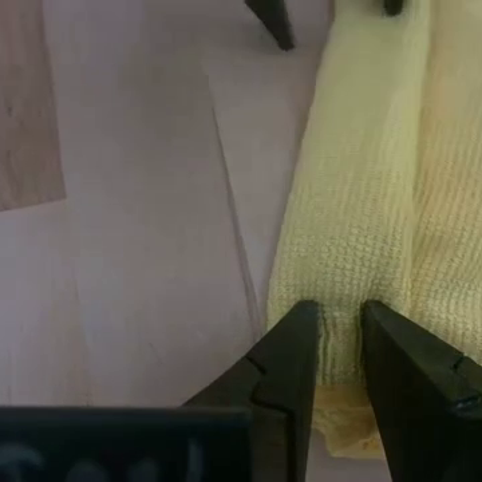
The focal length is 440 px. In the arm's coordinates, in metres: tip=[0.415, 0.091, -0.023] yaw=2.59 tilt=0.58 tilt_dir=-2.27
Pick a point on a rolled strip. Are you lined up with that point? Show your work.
Rolled strip: pixel (336, 289)
Where the gripper would land: (334, 316)
Offset right in the image ≈ -0.001 m
Offset up in the image ≈ 0.006 m
Image right, in the arm's axes = (cos(yaw), sin(yaw)) = (cos(2.59), sin(2.59)) = (-0.852, 0.524)
Image up, in the arm's axes = (-sin(yaw), cos(yaw)) = (-0.524, -0.852)
Move = offset right × image right + offset up × image up = -0.001 × (-0.852, 0.524) + 0.006 × (-0.524, -0.852) = (-0.002, -0.006) m
Goal = tip + move = (0.415, 0.091) + (-0.002, -0.006) = (0.413, 0.085) m
Distance to move = √((-0.002)² + (-0.006)²) = 0.006 m
Lined up (within 0.02 m)? 0.006 < 0.02, so yes
